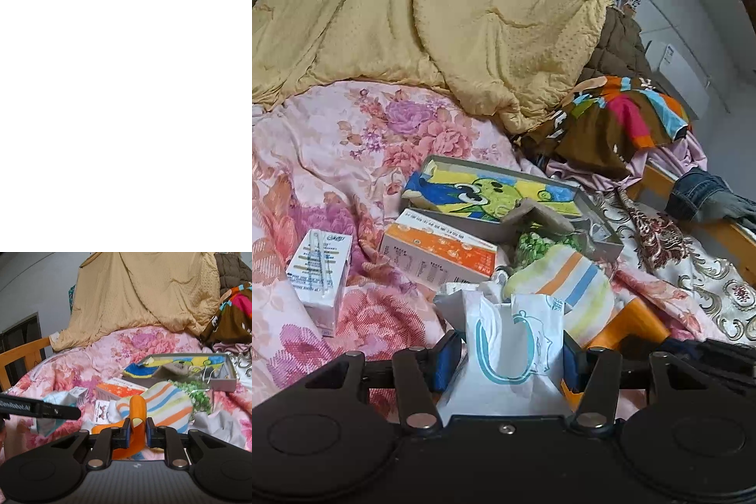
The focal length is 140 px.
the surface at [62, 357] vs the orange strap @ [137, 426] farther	surface at [62, 357]
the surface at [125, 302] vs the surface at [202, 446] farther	surface at [125, 302]
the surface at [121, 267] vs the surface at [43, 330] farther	surface at [43, 330]
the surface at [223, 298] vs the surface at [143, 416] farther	surface at [223, 298]
